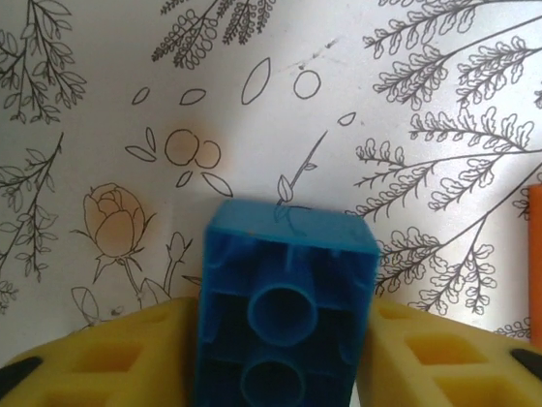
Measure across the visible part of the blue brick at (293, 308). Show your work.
True size ≈ 3.2 cm
Endpoints: (200, 301), (367, 314)
Size in the image = √((367 − 200)² + (314 − 301)²) = 168 px
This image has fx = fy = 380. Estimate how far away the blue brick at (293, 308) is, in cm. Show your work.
Depth = focal length × true size ÷ size in the image = 380 × 3.2 ÷ 168 = 7.2 cm
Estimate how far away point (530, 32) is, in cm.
7.8
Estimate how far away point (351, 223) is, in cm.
8.3
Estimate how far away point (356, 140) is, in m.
0.085
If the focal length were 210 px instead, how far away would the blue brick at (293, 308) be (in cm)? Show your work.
Depth = focal length × true size ÷ size in the image = 210 × 3.2 ÷ 168 = 4.0 cm
